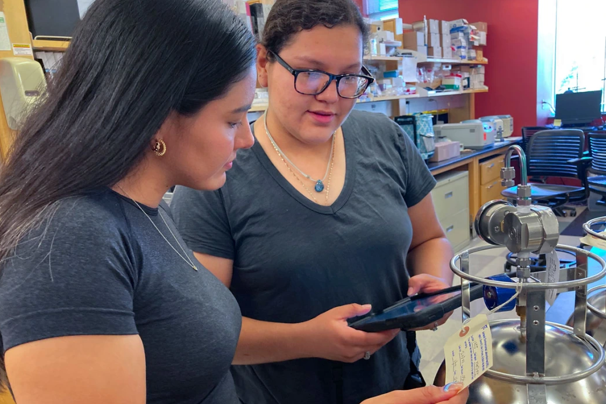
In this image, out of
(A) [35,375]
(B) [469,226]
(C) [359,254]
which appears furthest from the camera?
(B) [469,226]

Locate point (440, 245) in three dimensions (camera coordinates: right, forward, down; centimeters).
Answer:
(37, 127, 12)

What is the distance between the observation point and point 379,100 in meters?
4.39

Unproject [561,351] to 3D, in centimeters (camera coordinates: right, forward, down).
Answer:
(35, 63, 20)

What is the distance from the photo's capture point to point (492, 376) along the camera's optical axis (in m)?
0.62

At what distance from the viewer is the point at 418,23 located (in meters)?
5.19

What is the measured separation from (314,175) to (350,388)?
0.49 m

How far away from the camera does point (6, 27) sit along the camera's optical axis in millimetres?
2178

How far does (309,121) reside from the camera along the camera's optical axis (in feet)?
3.47

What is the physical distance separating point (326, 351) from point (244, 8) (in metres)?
2.58

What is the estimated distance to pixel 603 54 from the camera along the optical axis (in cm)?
627

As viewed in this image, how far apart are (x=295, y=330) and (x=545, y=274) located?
49cm

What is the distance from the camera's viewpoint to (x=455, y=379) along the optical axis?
62 cm

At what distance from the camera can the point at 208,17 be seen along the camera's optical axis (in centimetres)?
71

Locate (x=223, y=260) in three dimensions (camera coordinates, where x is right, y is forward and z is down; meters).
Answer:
(-0.17, 1.00, 0.12)

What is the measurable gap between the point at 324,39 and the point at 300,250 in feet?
1.46

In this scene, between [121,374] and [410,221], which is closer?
[121,374]

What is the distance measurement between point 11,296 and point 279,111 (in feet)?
2.19

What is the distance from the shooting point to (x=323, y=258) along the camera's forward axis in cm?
99

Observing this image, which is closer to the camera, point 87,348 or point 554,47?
point 87,348

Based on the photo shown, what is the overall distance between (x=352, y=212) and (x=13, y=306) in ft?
2.19

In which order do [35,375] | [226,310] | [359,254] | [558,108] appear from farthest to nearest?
[558,108], [359,254], [226,310], [35,375]
